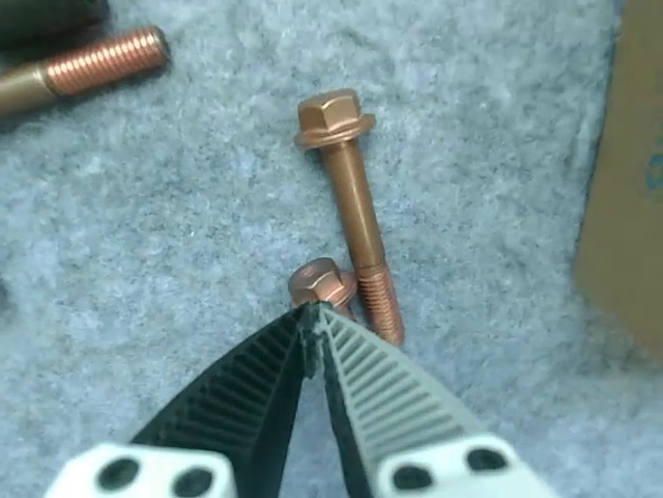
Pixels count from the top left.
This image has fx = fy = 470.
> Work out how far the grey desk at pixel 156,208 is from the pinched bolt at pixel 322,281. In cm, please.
They're about 5.0 centimeters apart.
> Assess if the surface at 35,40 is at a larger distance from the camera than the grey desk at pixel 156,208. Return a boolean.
false
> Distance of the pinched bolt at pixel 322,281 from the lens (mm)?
124 millimeters.
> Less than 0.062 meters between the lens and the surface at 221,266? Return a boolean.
false
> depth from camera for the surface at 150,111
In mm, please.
121 millimeters or so.
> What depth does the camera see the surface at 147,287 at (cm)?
I'd estimate 13.7 centimeters.
